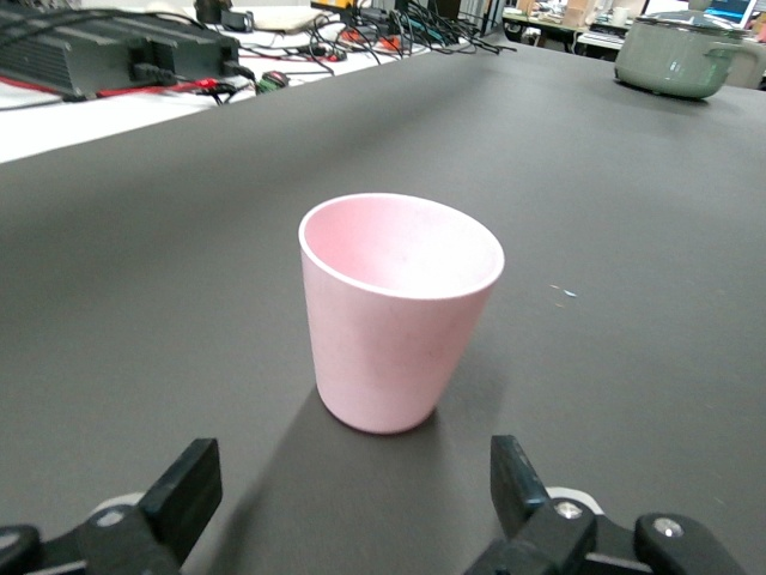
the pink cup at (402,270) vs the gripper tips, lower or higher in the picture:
higher
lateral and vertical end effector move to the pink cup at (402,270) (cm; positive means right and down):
[2, -7]
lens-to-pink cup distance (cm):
21
